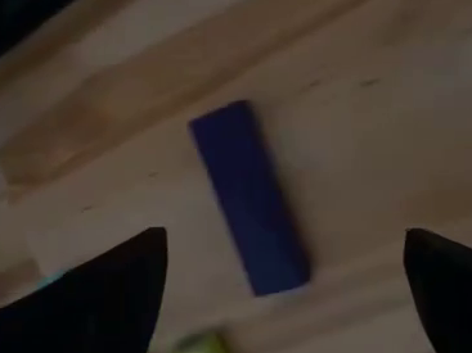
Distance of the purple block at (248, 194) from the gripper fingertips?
48 millimeters

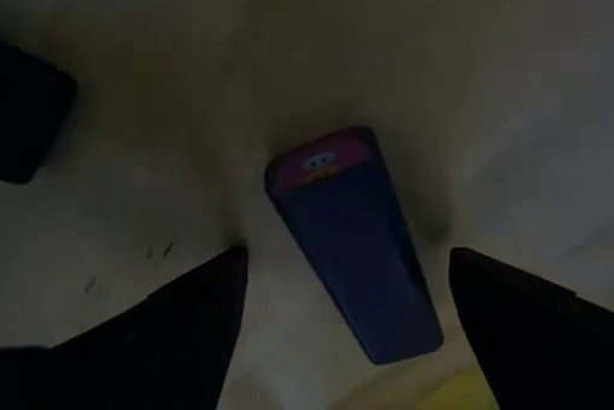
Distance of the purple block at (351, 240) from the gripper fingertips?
22 millimeters

